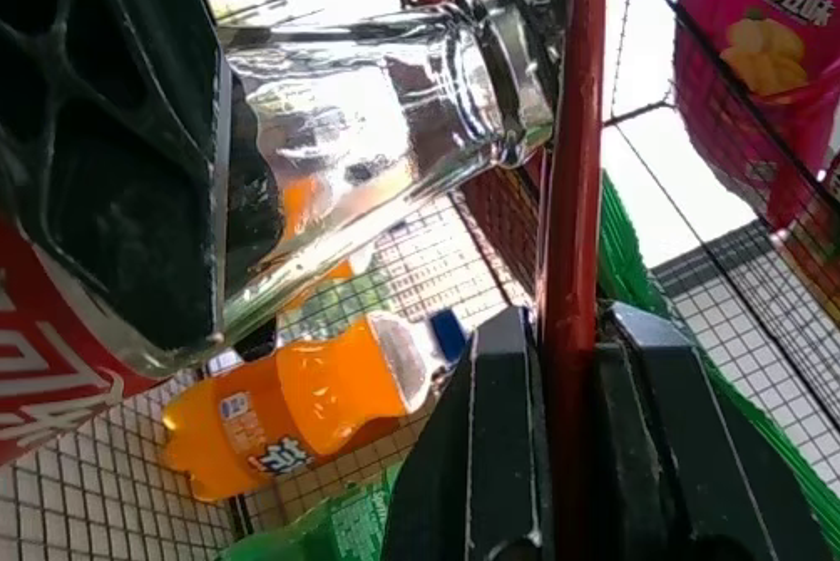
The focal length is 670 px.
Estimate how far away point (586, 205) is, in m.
0.08
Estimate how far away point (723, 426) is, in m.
0.07
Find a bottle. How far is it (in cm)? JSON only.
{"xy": [258, 421], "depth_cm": 31.9}
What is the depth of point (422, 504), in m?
0.06
